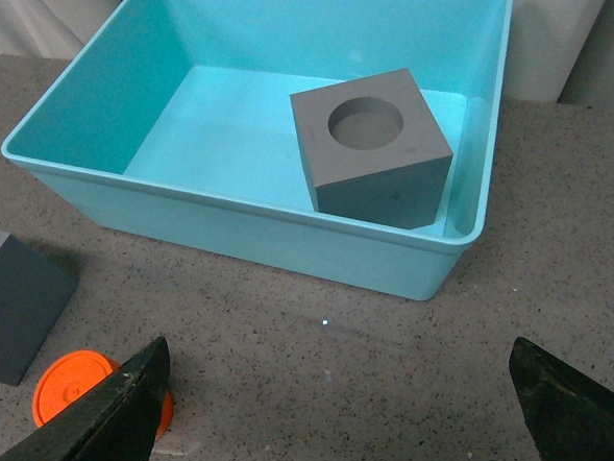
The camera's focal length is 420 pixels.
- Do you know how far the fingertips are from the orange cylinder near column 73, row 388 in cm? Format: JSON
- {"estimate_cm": 18.1}
